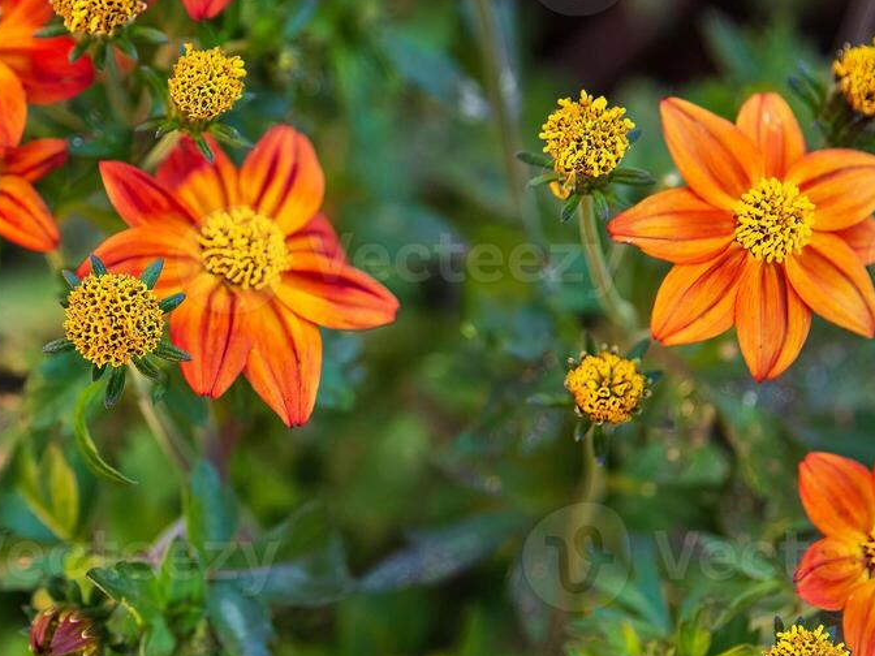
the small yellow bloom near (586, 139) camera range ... 0.262 metres
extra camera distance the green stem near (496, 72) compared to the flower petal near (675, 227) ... 0.061 metres
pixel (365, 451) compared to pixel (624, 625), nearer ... pixel (624, 625)
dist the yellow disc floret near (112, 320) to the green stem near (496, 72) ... 0.096 metres
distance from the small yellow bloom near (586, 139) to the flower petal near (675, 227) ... 0.017 metres
